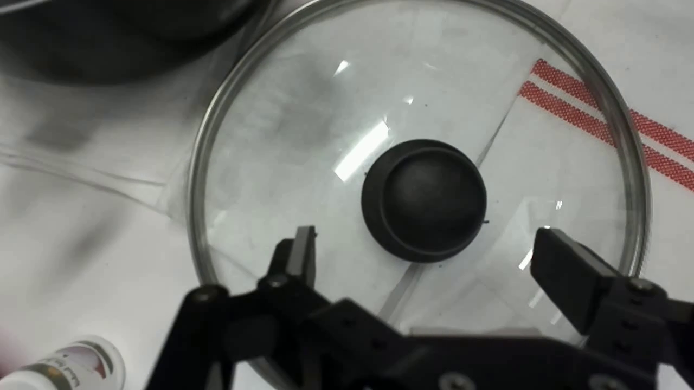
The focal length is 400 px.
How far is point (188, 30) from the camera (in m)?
0.188
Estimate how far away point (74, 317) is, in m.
0.239
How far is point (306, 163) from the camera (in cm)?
23.4
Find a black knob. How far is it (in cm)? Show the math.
Pixel: (423, 190)
Edge pixels: (361, 201), (486, 201)
Size in the image = 486 - 361 = 125 px
True size ≈ 6.2 cm
Distance from the camera = focal length · true size / size in the image = 400 · 6.2 / 125 = 19.8 cm
